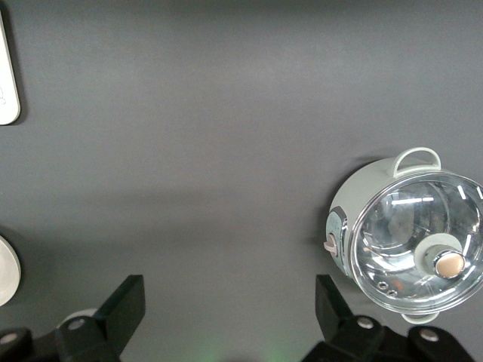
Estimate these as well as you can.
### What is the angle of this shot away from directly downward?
14°

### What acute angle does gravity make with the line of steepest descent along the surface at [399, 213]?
74°

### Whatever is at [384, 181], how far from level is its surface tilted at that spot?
86°

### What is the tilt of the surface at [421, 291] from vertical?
65°

